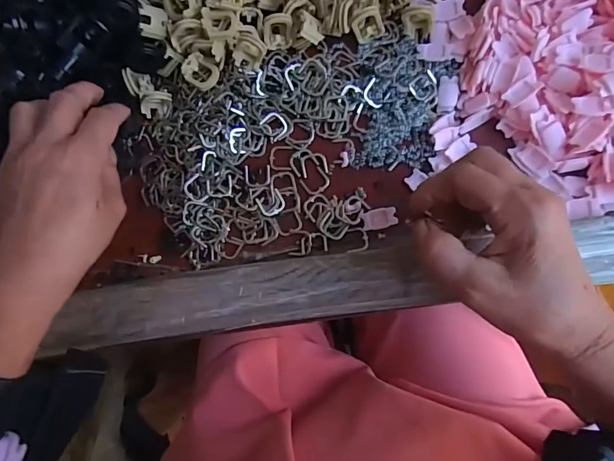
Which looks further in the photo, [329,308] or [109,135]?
[329,308]

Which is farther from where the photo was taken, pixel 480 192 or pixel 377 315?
pixel 377 315

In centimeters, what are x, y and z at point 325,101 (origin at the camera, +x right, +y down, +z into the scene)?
(1.4, -9.5, 32.0)

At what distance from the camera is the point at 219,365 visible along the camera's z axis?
15.76 inches

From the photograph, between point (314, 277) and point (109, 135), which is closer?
point (109, 135)

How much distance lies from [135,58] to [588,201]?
1.090 ft

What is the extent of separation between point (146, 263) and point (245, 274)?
8.0cm

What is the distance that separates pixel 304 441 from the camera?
13.03 inches

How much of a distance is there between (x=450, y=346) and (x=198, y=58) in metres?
0.335

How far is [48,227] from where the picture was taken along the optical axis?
226 mm

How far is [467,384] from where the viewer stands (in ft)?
1.313

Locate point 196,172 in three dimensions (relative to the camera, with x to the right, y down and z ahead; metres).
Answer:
(-0.082, -0.043, 0.315)

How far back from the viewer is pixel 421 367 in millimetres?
407

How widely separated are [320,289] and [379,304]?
4.0 cm

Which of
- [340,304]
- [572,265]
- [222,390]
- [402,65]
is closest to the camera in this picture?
[572,265]

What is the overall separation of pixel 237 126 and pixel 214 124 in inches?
0.67

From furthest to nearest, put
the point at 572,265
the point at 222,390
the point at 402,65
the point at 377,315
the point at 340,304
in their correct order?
the point at 377,315, the point at 222,390, the point at 402,65, the point at 340,304, the point at 572,265

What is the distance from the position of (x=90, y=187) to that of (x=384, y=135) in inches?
7.78

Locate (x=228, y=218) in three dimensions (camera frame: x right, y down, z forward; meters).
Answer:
(-0.058, -0.009, 0.315)

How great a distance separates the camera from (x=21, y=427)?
0.221 meters

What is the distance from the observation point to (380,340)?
42.9cm

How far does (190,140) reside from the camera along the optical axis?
32.1 cm

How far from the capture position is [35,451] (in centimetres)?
23.6
